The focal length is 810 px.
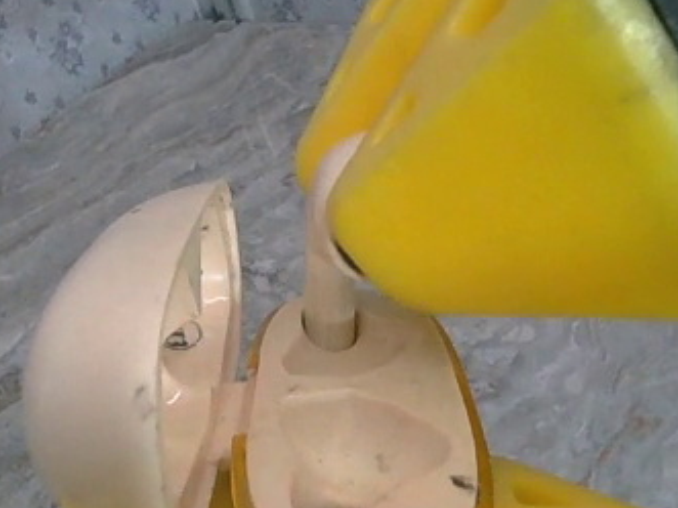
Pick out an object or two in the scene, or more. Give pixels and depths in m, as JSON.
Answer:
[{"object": "cream charging case", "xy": [339, 459], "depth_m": 0.072}]

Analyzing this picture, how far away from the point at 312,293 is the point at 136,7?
76.0cm

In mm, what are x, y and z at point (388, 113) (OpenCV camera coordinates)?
(5, -13, 75)

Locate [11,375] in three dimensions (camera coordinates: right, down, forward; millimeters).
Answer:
(-174, 65, 433)

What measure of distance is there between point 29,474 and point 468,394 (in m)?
0.347

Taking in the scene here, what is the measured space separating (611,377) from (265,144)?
1.017ft

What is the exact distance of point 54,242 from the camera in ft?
1.730

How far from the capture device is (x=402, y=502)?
6.5 cm

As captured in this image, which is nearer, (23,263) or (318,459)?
(318,459)

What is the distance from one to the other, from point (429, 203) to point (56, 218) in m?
0.523

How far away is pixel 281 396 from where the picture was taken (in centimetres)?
7.8

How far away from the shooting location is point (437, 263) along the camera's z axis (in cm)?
7.5

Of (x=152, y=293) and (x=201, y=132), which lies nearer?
(x=152, y=293)

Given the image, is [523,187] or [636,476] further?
[636,476]

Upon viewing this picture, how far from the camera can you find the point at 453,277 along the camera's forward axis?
0.246 ft

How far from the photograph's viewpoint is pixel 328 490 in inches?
2.73

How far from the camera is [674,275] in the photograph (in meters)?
0.065

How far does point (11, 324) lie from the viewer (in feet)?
1.535
